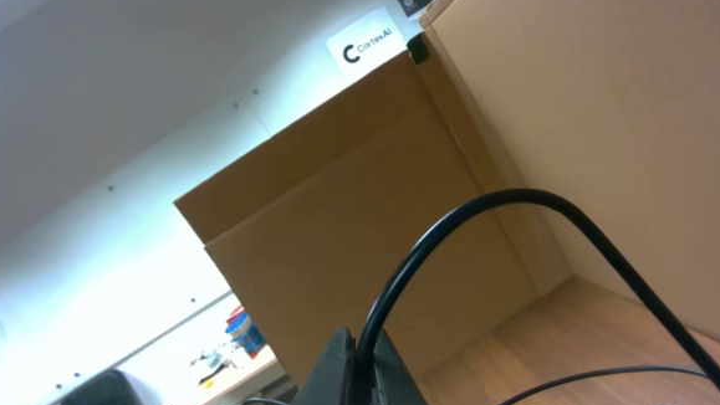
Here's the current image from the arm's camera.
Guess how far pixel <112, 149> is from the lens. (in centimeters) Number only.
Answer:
238.4
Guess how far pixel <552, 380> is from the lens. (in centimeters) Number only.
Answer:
81.7
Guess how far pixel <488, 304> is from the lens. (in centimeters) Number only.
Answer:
106.3
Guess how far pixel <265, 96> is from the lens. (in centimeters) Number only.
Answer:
237.9
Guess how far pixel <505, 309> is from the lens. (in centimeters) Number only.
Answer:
107.1
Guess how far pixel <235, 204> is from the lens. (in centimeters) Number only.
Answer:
104.9
